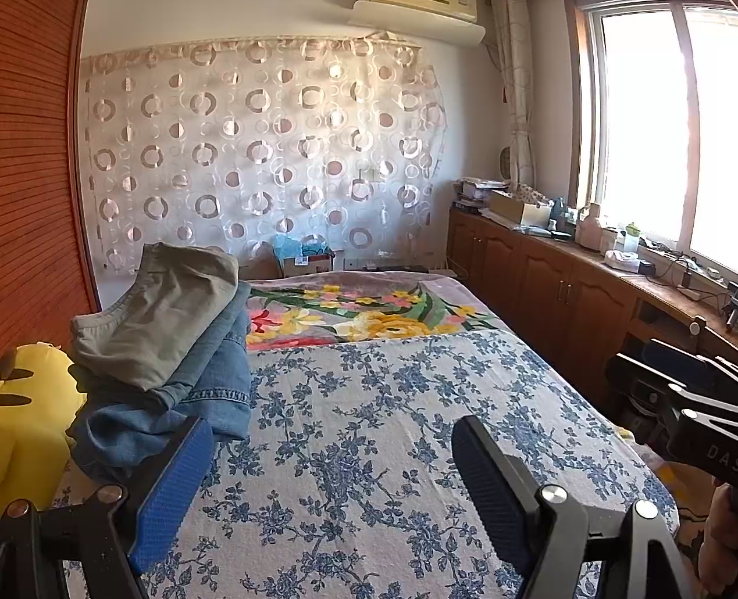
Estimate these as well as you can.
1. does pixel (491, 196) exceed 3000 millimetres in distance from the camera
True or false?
false
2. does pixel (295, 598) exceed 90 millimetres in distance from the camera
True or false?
true
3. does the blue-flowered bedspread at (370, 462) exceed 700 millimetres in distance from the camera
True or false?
false
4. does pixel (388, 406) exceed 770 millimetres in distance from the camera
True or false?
false
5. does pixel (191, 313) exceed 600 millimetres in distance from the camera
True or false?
false
